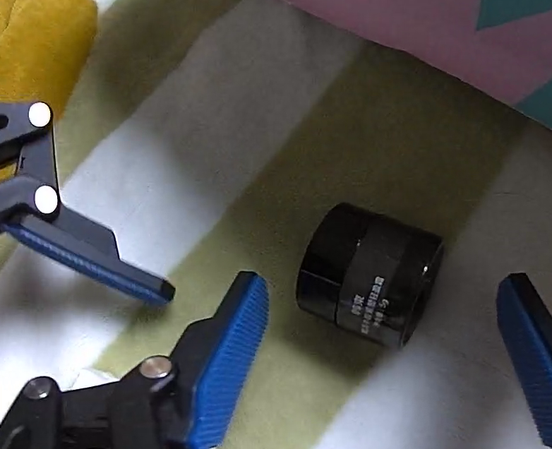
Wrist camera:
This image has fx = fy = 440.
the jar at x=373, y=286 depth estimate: 10.5 centimeters
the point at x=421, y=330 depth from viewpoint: 12.1 centimeters
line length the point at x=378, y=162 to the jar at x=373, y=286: 5.3 centimeters
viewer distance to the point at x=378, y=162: 14.2 centimeters
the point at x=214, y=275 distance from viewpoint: 14.4 centimeters
